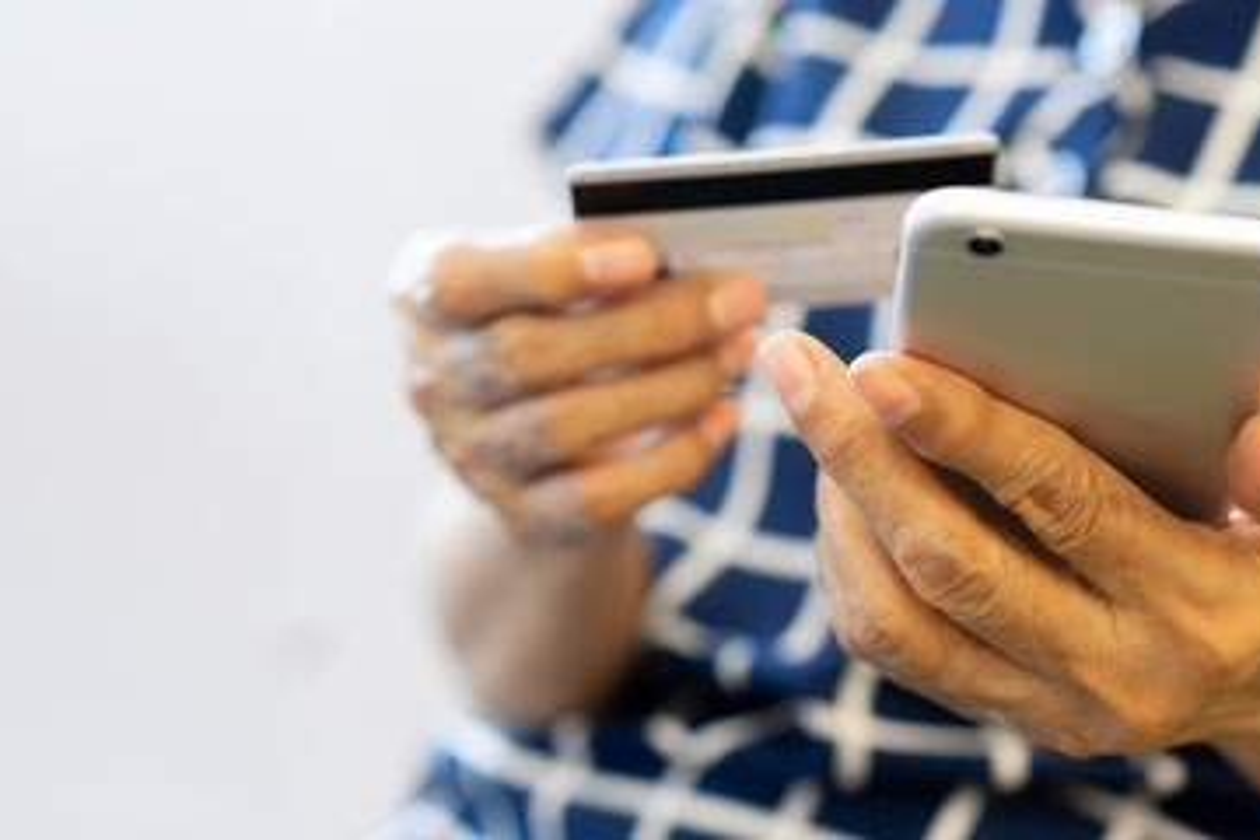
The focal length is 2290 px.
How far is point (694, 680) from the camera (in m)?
0.60
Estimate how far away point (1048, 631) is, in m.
0.40
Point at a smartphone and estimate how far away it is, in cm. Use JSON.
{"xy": [1107, 323], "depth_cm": 38.0}
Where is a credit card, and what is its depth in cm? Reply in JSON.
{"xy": [782, 208], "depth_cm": 46.6}
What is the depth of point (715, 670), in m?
0.59
